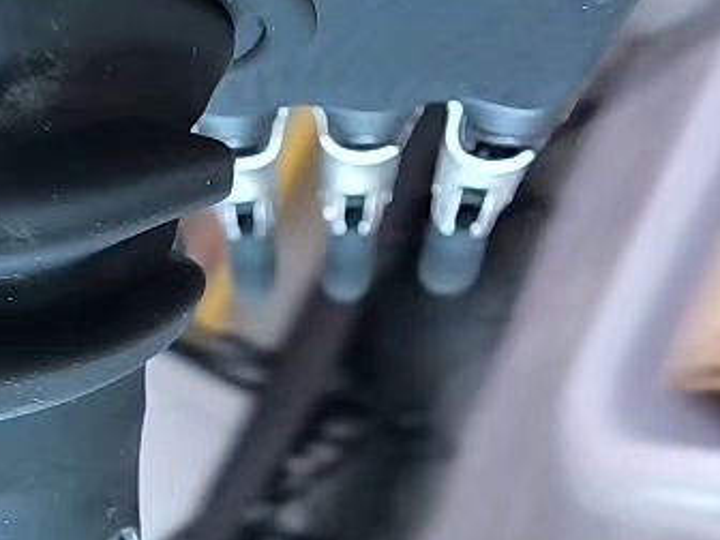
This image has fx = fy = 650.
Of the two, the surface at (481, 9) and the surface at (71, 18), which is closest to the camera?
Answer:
surface at (71, 18)
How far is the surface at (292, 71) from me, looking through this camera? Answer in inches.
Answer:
3.6
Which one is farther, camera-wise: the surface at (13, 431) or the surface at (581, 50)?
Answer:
surface at (581, 50)
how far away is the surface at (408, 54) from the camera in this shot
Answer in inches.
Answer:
3.7
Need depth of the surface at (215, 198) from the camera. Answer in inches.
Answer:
2.5
